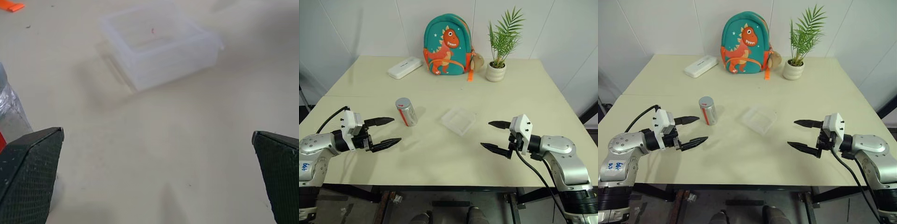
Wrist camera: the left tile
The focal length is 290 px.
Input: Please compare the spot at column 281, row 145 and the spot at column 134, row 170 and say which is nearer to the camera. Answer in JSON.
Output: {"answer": "spot at column 281, row 145"}
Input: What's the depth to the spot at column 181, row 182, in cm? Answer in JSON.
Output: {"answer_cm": 19.0}
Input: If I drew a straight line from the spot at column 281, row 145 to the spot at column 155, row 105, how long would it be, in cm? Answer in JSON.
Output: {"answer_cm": 17.0}
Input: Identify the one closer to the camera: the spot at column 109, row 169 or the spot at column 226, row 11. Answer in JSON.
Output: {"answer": "spot at column 109, row 169"}
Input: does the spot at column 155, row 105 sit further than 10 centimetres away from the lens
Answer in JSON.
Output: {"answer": true}
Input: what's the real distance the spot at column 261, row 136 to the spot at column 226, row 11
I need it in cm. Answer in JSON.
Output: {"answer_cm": 30.5}
